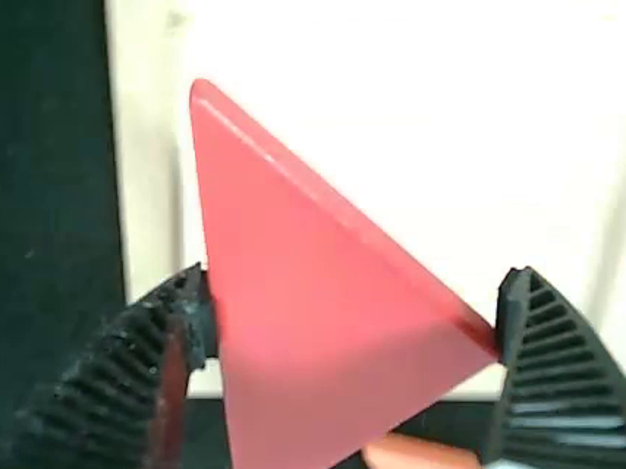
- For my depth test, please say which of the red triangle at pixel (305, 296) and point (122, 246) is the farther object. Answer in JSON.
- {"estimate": "point (122, 246)"}
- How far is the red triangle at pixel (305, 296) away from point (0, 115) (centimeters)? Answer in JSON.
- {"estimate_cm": 7.5}
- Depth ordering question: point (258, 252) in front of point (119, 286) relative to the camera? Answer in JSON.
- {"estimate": true}
